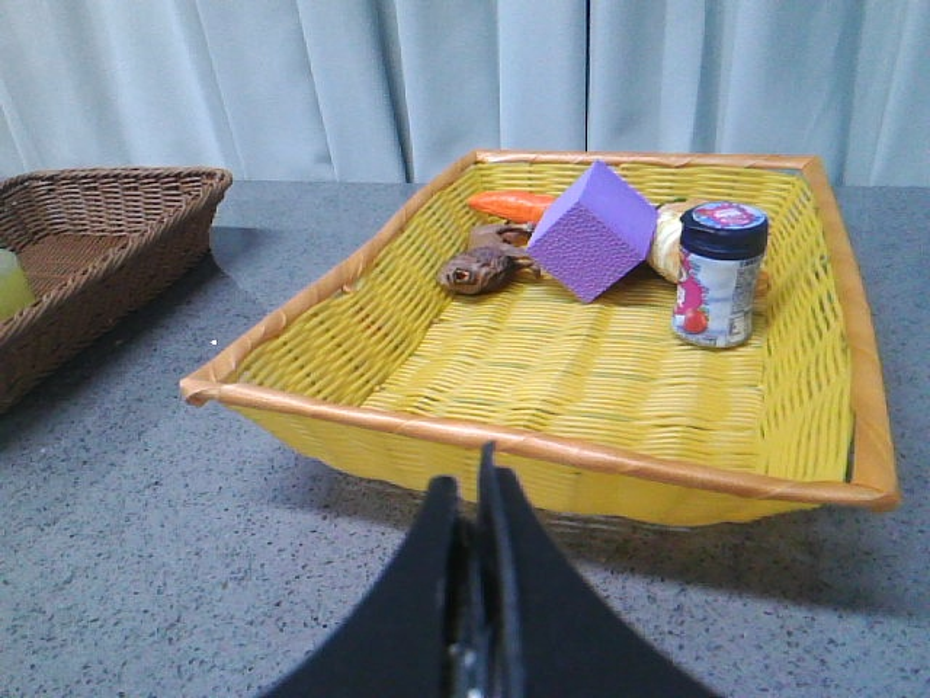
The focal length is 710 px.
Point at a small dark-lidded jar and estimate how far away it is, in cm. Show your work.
Position in the image: (718, 275)
Edges: (714, 348), (726, 202)
Size in pixels = √((726 - 714)² + (348 - 202)²) = 146 px
True size ≈ 8.8 cm
Depth = focal length × true size / size in pixels = 710 × 8.8 / 146 = 42.8 cm
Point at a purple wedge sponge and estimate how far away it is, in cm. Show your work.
Position in the image: (593, 230)
Edges: (555, 279), (636, 189)
Size in pixels = √((636 - 555)² + (279 - 189)²) = 121 px
True size ≈ 8.2 cm
Depth = focal length × true size / size in pixels = 710 × 8.2 / 121 = 48.1 cm
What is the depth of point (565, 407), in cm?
39.9
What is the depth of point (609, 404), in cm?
40.1
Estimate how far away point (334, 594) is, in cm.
31.8
